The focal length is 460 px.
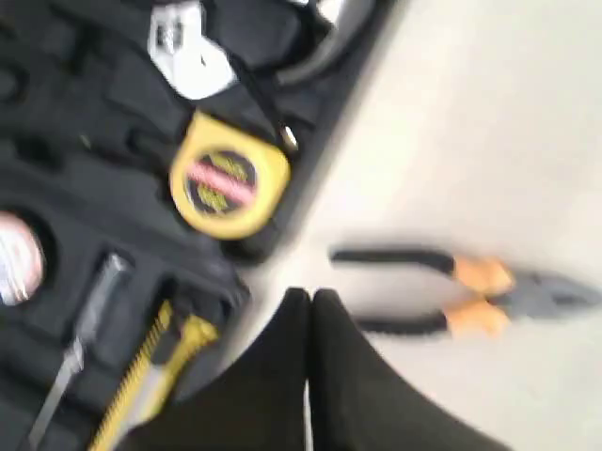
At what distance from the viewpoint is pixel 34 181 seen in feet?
0.851

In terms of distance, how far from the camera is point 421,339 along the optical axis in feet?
0.865

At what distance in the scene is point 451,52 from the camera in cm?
25.0

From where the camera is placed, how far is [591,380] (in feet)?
0.838

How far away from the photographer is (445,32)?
24.9cm

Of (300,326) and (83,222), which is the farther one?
(83,222)

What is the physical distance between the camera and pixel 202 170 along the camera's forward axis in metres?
0.246

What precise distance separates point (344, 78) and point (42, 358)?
243mm

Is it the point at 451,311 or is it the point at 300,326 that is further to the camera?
the point at 451,311

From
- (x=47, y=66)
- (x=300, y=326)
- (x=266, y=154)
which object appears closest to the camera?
(x=300, y=326)

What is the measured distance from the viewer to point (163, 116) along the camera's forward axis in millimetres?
254

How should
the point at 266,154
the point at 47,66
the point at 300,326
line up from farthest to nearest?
1. the point at 47,66
2. the point at 266,154
3. the point at 300,326

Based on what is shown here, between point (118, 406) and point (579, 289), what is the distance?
263 mm

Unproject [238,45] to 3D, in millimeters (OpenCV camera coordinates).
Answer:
(-33, -87, 249)

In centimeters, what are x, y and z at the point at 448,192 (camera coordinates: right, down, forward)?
(8.1, -0.8, 25.5)

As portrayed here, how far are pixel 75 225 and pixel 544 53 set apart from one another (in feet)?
0.879

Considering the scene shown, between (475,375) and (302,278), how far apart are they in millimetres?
110

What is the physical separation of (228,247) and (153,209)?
0.148 feet

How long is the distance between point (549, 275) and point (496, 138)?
79 millimetres

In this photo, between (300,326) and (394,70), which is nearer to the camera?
(300,326)

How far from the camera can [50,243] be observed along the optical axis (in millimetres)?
261

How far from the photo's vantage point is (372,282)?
0.264 m

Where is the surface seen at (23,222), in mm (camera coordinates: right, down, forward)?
(-154, 8, 261)
